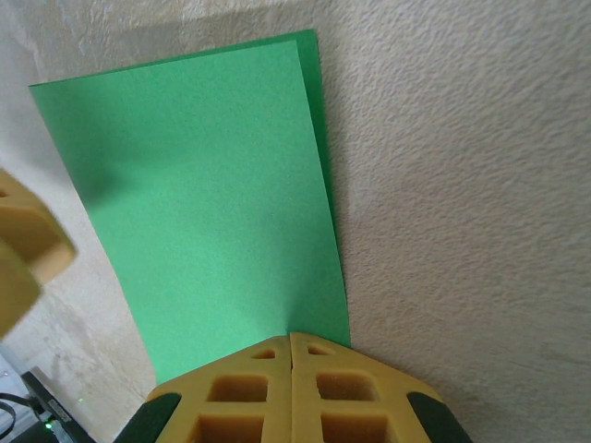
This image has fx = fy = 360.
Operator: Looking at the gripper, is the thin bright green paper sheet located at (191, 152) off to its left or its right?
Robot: left
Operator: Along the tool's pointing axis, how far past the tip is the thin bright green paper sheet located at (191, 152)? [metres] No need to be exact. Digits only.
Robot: 0.01
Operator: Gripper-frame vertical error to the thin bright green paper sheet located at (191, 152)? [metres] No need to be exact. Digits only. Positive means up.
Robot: 0.05
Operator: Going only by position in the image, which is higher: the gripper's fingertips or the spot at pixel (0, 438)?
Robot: the gripper's fingertips
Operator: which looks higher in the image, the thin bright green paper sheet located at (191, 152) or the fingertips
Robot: the thin bright green paper sheet located at (191, 152)
